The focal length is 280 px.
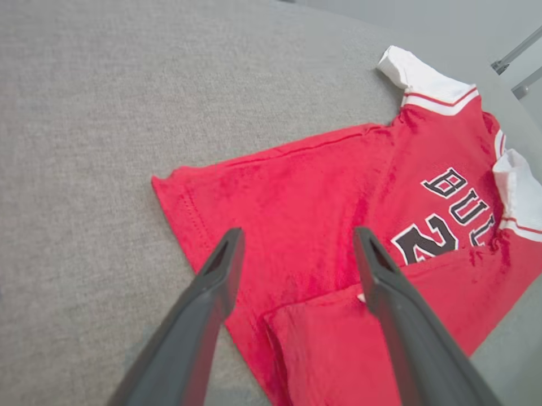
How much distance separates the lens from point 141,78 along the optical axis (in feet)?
0.68

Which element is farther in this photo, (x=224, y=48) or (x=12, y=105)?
(x=224, y=48)

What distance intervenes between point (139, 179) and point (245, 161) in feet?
0.22

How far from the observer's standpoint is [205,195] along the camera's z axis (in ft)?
0.59

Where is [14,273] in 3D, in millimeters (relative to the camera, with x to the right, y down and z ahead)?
(-119, 33, 134)

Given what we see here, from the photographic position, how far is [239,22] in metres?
0.28

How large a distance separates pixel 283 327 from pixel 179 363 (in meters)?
0.10

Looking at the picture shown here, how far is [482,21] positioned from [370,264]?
44.95 inches

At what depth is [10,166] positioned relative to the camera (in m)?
0.15

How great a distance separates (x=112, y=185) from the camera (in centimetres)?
16.7

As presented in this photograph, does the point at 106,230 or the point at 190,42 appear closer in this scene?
the point at 106,230

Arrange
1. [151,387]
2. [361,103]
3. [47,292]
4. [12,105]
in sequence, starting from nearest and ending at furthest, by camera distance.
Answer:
[151,387]
[47,292]
[12,105]
[361,103]

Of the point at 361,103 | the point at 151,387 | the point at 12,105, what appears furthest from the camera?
the point at 361,103

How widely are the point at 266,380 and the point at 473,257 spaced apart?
7.91 inches

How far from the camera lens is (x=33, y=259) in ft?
0.46

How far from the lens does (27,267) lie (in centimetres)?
13.7

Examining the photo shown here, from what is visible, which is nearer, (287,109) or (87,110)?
(87,110)

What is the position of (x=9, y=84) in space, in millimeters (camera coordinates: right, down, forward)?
(-154, -70, 174)

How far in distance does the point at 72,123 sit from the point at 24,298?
10.2 cm

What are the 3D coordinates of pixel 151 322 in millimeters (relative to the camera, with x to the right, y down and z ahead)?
(-61, 62, 144)

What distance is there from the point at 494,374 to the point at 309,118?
288mm

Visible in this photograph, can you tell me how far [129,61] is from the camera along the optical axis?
21.1cm

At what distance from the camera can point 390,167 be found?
242mm
